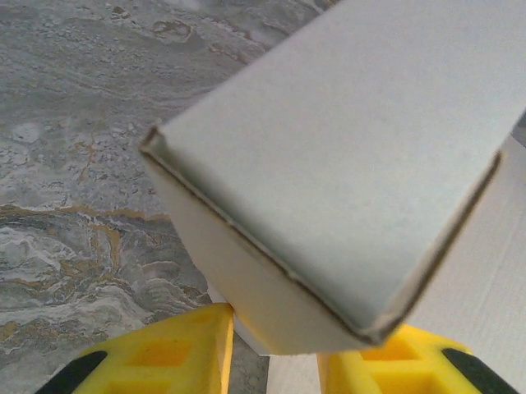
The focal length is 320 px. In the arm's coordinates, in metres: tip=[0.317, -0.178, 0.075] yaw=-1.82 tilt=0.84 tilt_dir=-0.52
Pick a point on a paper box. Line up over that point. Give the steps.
Paper box: at (331, 241)
Where the gripper would land: (271, 318)
Offset right in the image ≈ -0.008 m (measured parallel to the ground, though from here the point appears right of the landing spot)
Offset up in the image ≈ 0.010 m
Image right, in the arm's axes = (cos(yaw), sin(yaw)) = (cos(-1.82), sin(-1.82)) = (-0.247, -0.969)
Image up, in the arm's axes = (-sin(yaw), cos(yaw)) = (0.969, -0.247)
Move = offset right × image right + offset up × image up = -0.008 × (-0.247, -0.969) + 0.010 × (0.969, -0.247) = (0.012, 0.005) m
New position = tip + move = (0.317, -0.178) + (0.012, 0.005) = (0.329, -0.173) m
Length of the move = √(0.012² + 0.005²) = 0.013 m
Lined up to begin with (within 0.02 m)? 0.013 < 0.02, so yes
